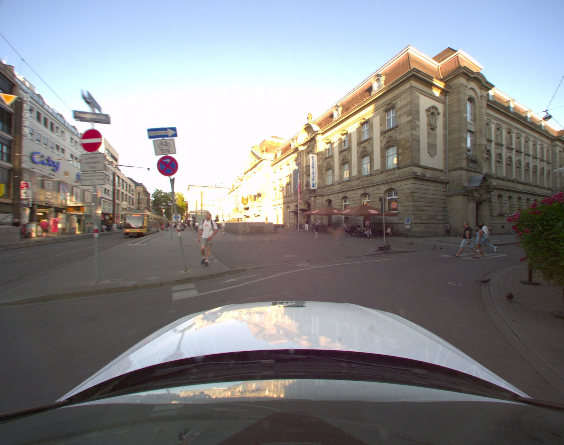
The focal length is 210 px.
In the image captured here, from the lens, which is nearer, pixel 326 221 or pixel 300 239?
pixel 300 239

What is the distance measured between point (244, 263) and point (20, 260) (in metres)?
10.2

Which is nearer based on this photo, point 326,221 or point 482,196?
point 482,196

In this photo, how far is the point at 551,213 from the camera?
2.94 meters

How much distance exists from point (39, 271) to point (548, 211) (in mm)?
12766

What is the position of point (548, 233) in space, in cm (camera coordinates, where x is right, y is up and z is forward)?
(354, -17, 284)

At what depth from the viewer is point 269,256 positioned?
976cm

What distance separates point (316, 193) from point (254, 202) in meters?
26.4

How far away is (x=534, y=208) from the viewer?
3208 millimetres

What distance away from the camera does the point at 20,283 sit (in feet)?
18.2

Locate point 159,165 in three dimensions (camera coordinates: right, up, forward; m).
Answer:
(-3.46, 1.52, 5.80)

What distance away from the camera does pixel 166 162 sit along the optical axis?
5.84 m

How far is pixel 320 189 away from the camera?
3607 cm

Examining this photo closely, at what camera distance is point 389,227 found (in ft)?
73.5

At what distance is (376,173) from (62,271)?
2773 centimetres

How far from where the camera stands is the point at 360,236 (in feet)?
69.6

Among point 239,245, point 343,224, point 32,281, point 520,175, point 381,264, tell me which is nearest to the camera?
point 32,281

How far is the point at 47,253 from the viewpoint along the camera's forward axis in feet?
38.1

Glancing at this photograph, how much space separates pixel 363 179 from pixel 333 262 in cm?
2264

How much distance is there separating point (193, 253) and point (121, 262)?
2864 millimetres

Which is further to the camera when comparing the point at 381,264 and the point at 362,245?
the point at 362,245

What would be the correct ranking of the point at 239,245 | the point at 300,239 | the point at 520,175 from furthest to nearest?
the point at 520,175 > the point at 300,239 > the point at 239,245

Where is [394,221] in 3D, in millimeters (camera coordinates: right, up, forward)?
(12172, 31, 23740)
